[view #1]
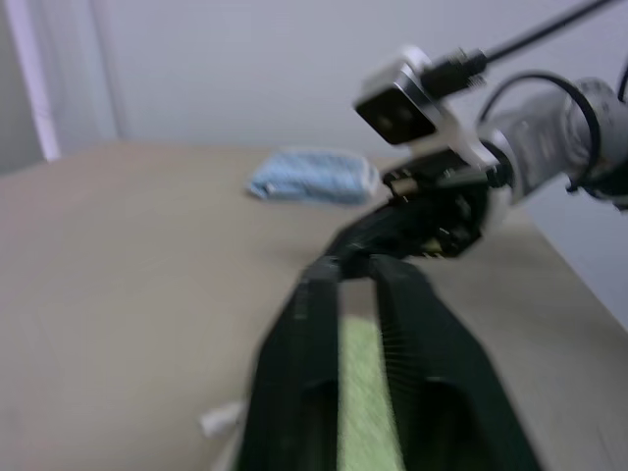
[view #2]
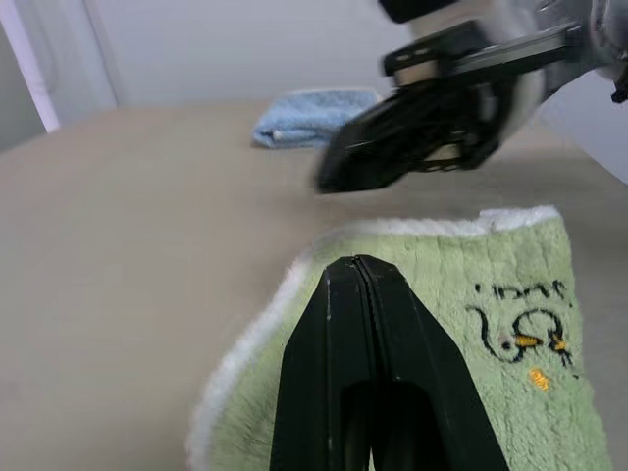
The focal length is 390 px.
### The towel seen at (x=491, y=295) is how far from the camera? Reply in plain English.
Estimated at 0.174m.

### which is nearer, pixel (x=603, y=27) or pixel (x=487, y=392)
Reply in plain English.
Pixel (x=487, y=392) is closer to the camera.

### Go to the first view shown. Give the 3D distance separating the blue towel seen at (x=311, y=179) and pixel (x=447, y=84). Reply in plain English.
It's about 0.319m.

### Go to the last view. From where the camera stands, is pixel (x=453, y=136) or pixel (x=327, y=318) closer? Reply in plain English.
Pretty sure it's pixel (x=327, y=318).

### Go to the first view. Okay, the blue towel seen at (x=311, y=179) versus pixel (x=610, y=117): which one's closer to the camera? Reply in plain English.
Pixel (x=610, y=117) is nearer the lens.

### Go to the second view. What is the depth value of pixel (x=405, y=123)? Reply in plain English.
Around 0.168m.

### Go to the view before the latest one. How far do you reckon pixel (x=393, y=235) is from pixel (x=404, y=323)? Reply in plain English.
Estimated: 0.151m.

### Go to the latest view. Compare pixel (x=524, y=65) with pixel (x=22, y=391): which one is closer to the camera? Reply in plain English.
Pixel (x=524, y=65) is in front.

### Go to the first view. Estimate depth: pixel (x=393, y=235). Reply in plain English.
Somewhere near 0.217m.

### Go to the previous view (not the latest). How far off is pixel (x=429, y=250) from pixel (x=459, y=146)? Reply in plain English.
About 0.062m, straight-line.

